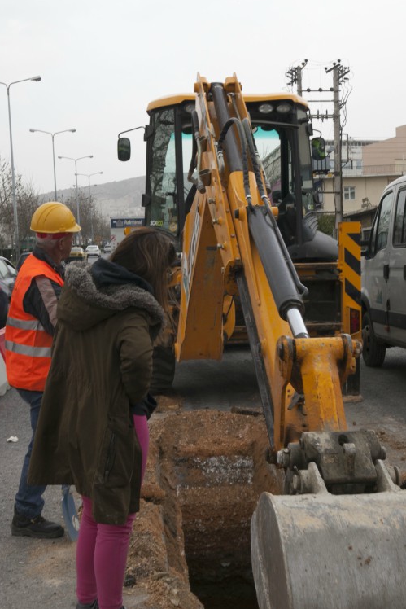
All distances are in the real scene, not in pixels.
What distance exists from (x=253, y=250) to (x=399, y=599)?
282cm

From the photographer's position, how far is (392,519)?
2651 mm

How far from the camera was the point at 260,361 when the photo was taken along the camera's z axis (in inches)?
179

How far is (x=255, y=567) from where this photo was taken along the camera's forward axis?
3086 mm

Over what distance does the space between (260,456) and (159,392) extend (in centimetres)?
250

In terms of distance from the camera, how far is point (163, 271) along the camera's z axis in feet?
12.0

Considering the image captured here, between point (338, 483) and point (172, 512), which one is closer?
point (338, 483)

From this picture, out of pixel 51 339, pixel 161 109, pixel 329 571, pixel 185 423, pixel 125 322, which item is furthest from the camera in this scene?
pixel 161 109

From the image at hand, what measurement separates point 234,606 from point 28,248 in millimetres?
44273

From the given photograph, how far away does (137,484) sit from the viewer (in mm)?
3519

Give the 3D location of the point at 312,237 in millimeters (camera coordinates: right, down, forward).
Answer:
(1311, -806, 9488)

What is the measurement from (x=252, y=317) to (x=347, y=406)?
4.29 meters

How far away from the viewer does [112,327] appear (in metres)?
3.42

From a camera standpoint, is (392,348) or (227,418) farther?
(392,348)

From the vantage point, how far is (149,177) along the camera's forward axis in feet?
31.8

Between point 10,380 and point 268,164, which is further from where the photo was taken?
point 268,164

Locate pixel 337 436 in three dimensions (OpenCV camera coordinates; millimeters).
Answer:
(529, 520, 3076)

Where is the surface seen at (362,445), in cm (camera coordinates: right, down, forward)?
(62, 55, 302)

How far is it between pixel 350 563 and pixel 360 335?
7769 millimetres

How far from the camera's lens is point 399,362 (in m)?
11.6

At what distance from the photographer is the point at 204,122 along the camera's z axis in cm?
657

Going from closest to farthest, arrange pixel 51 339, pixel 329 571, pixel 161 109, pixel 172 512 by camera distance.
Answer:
pixel 329 571, pixel 51 339, pixel 172 512, pixel 161 109

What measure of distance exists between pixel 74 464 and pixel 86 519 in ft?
0.91
